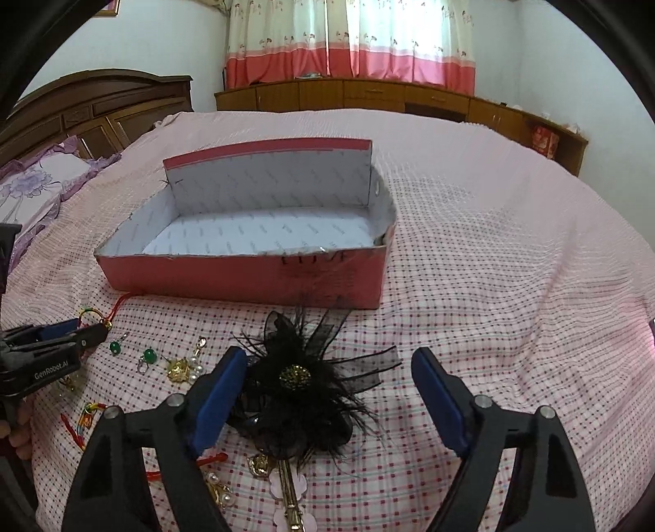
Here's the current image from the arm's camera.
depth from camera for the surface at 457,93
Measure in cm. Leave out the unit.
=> 152
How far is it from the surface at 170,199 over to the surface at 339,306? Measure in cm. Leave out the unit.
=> 29
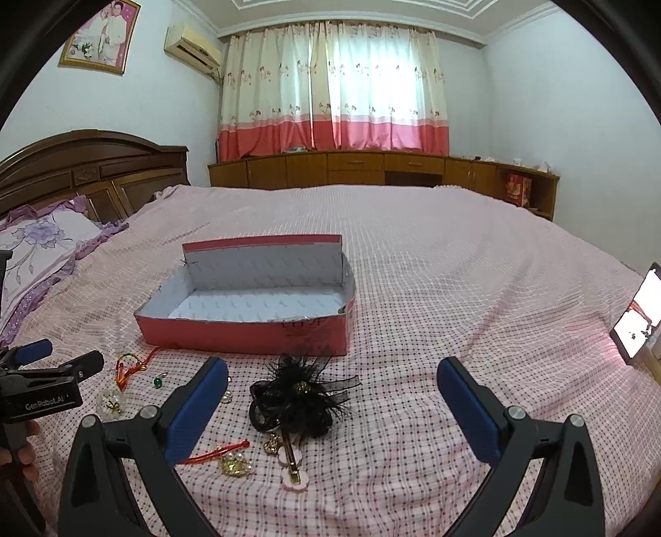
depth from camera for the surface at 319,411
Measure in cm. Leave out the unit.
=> 18
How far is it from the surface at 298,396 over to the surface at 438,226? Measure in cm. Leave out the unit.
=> 60
